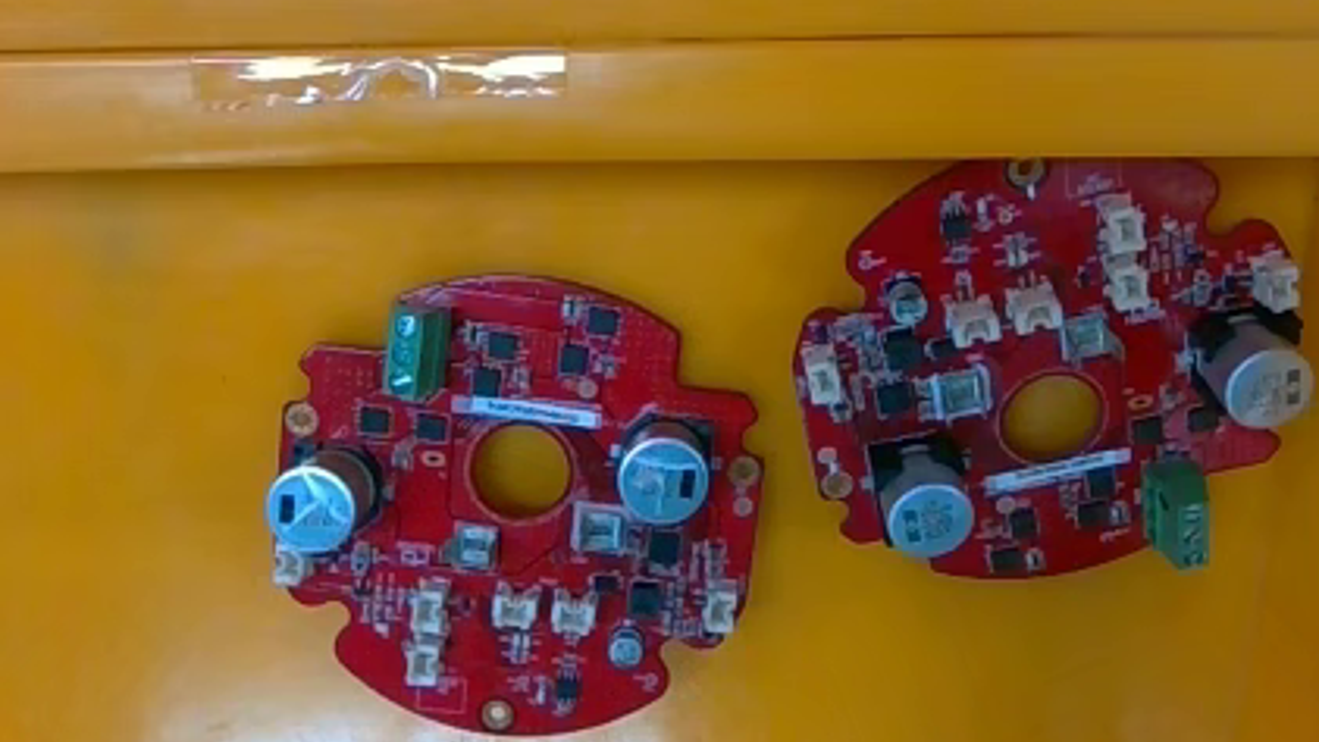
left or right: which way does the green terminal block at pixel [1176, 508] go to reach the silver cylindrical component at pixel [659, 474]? left
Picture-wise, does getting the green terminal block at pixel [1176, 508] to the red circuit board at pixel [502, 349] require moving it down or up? up
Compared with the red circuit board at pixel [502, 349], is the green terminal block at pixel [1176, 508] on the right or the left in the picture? right
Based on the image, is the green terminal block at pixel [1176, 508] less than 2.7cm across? yes
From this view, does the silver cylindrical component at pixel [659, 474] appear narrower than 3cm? yes
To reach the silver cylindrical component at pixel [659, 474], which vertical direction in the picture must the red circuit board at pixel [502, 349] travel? down
